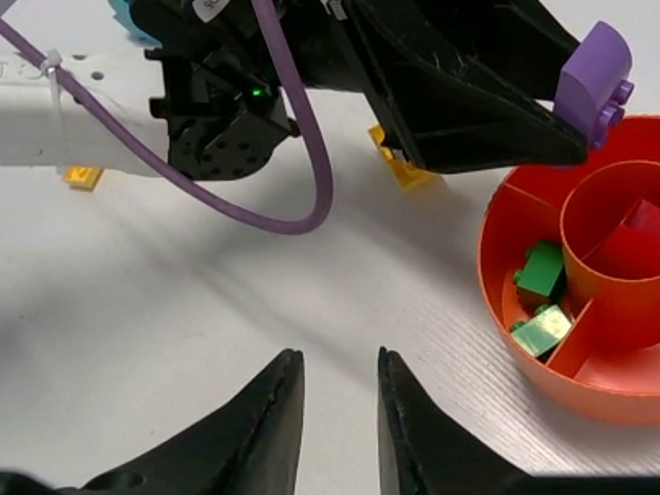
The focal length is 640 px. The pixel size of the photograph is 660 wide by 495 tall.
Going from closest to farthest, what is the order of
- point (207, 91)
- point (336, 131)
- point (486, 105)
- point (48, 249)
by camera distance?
point (486, 105)
point (207, 91)
point (336, 131)
point (48, 249)

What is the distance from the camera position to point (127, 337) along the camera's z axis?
51.1 centimetres

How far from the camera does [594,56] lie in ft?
0.841

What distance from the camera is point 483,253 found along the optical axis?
1.095 ft

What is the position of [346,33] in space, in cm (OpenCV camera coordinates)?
(0.8, -9.5, 29.1)

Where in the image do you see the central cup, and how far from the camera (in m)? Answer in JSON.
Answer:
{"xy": [611, 298], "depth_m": 0.283}

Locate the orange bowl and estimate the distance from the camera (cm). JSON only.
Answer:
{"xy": [644, 396], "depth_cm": 27.0}

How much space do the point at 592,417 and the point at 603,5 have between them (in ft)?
1.040

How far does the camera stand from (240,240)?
51.3cm

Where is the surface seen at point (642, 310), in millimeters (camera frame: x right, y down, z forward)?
(147, 29, 289)

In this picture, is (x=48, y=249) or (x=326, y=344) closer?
(x=326, y=344)

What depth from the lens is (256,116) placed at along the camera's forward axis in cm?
37.8

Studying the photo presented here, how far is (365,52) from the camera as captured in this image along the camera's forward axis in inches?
11.75

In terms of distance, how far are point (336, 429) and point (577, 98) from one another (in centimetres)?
25.4

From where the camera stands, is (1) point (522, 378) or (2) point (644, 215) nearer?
(2) point (644, 215)

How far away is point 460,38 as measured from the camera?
0.319 metres

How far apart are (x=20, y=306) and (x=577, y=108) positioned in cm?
50.0

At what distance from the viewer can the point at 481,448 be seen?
0.088 meters

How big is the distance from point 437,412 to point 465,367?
30.6cm
